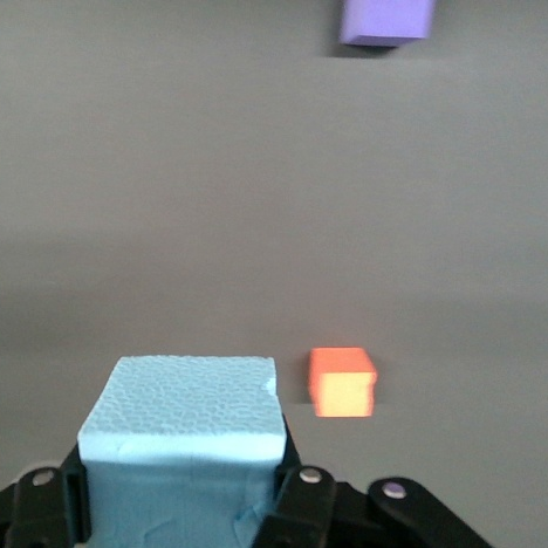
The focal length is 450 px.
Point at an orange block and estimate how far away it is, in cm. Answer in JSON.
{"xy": [341, 371], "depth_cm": 53.5}
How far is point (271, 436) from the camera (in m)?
0.12
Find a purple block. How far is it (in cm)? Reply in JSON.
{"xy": [372, 22], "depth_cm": 40.8}
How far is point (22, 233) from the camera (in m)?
0.54
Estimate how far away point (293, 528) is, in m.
0.09
